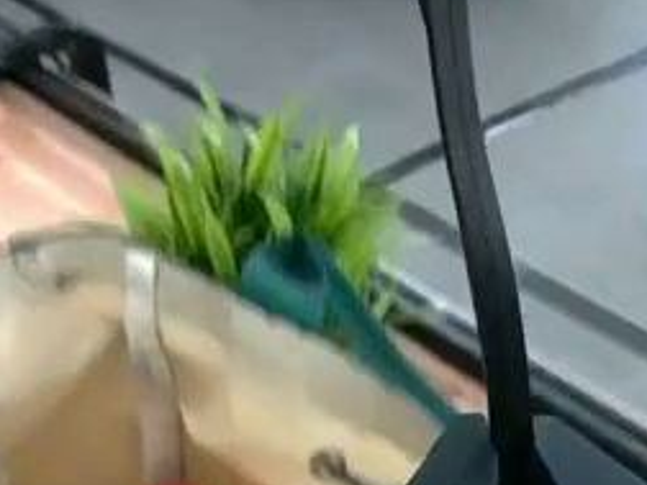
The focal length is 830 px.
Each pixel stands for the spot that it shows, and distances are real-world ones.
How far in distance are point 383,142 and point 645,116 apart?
890mm

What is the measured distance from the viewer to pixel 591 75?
110.41 inches

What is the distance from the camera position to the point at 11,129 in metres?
0.615

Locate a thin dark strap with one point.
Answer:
(460,170)

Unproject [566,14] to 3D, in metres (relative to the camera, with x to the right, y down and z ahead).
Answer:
(0.947, -0.886, 3.230)

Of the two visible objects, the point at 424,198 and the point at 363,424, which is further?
the point at 424,198

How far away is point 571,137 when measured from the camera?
8.017 feet

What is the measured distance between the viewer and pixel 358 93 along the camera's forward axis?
2.574 metres

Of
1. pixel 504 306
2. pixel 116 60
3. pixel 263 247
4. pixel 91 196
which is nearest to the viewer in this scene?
pixel 504 306

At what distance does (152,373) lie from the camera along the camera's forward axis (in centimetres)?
28.1

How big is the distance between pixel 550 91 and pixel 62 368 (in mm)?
2586

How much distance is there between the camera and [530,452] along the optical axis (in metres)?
0.092

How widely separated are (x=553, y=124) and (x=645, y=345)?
98.6 centimetres

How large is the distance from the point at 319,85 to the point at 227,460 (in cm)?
239.0

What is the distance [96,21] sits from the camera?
2.909 m

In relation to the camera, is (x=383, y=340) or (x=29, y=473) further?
(x=29, y=473)

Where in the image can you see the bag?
(114, 440)

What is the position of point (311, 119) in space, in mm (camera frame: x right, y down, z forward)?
(-22, -343, 2423)

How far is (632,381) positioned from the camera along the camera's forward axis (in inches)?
63.47
